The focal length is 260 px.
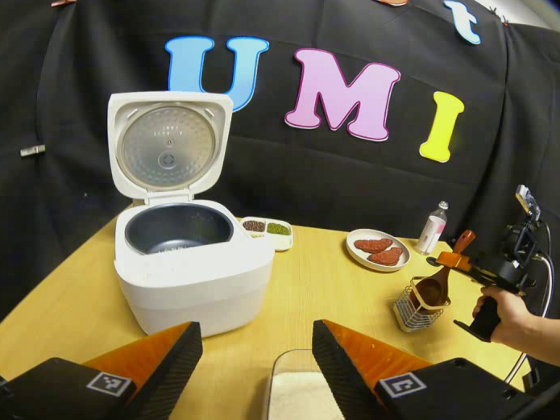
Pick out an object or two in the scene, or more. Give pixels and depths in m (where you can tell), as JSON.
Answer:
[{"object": "dark inner pot", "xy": [178, 229], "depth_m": 0.539}, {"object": "wooden spoon", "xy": [440, 281], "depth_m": 0.414}, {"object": "rice cooker", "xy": [188, 275], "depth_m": 0.299}, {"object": "small bottle", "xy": [434, 218], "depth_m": 0.714}, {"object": "wire chopstick holder", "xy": [416, 309]}, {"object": "wooden table", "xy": [76, 307], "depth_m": 0.350}]

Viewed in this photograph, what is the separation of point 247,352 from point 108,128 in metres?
0.51

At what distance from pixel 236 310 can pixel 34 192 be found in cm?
90.9

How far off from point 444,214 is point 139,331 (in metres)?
0.88

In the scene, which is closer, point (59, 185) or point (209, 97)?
point (209, 97)

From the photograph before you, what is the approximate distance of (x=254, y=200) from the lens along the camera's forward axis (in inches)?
34.37

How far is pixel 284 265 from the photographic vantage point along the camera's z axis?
625 millimetres

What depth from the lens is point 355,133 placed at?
78.6cm

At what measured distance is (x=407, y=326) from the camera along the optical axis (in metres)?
0.43

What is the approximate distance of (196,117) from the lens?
1.472 feet

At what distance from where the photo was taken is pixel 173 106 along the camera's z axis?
1.334 feet

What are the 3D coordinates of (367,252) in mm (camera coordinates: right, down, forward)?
(259, 141, 717)

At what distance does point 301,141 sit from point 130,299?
2.264ft

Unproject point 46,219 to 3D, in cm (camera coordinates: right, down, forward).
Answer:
(-90.1, 4.7, 69.5)

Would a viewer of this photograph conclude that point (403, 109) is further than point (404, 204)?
No

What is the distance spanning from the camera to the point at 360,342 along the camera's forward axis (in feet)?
0.38

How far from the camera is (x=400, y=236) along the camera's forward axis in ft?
3.19

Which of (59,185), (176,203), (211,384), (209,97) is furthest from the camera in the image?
(59,185)
